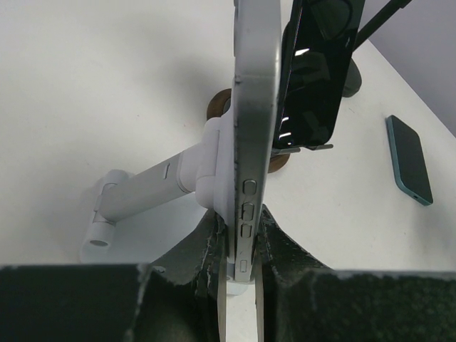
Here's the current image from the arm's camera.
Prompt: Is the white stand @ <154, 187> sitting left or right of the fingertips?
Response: Going by the photo, left.

